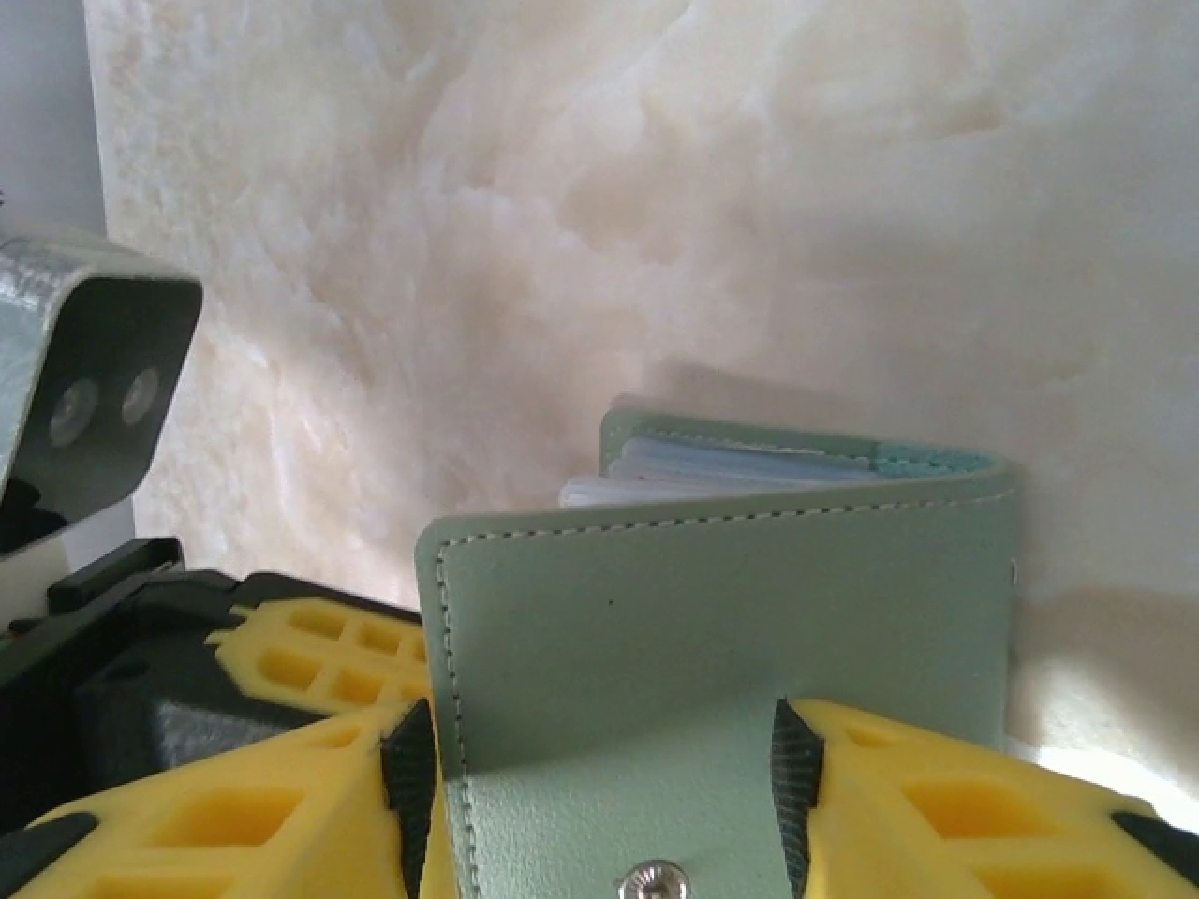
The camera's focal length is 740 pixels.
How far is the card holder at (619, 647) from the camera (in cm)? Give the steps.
Physical span: about 7.5 cm
Opposite edges: (429, 653), (1006, 653)
Span in pixels = 1006 - 429 = 577 px
Distance from the camera = focal length * physical span / span in pixels = 740 * 7.5 / 577 = 9.6 cm
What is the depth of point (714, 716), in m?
0.094
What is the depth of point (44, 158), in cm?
48.0
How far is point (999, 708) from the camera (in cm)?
9.9
